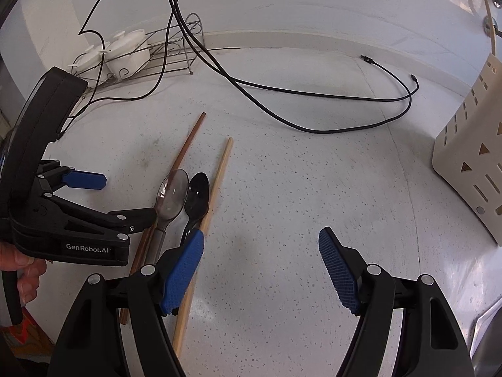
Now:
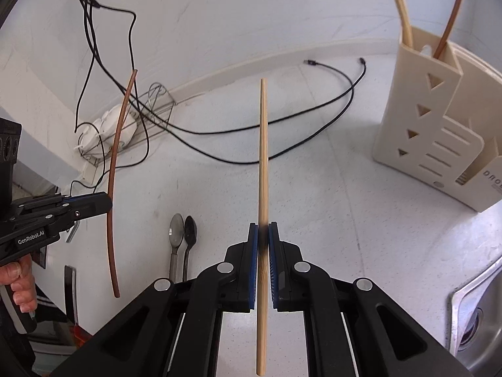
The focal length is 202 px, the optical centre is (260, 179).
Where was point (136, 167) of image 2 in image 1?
[133, 103]
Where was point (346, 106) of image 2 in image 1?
[405, 110]
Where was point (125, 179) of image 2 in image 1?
[114, 113]
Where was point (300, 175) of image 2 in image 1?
[363, 162]
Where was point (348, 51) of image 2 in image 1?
[400, 63]
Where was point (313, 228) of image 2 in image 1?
[378, 229]
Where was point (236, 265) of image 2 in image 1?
on the gripper
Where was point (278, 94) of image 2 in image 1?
[334, 74]
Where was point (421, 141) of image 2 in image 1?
[487, 159]
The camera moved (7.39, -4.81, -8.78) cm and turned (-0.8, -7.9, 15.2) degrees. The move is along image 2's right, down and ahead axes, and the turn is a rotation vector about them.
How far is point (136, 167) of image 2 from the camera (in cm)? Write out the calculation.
Match in image 1: (133, 103)
Lens distortion: too large to triangulate
Depth by eye ≈ 38.2 cm
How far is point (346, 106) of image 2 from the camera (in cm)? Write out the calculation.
Match in image 1: (405, 110)
Lens distortion: too large to triangulate
Depth by eye ≈ 29.0 cm
